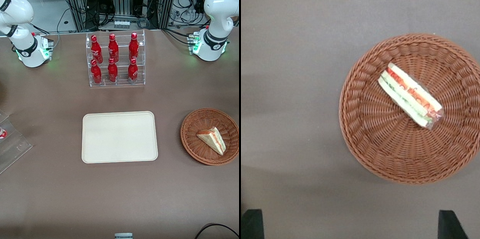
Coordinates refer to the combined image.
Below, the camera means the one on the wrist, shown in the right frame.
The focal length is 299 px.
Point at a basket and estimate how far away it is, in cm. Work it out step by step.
Location: (389, 154)
Endpoints: (415, 34), (415, 183)
Size in the image = 183 - 34 = 149 px
Real size ~ 29.1 cm
Depth = focal length * real size / size in the image = 299 * 29.1 / 149 = 58.4 cm
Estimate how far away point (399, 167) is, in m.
0.618
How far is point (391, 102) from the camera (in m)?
0.607
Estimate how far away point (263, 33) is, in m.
0.608
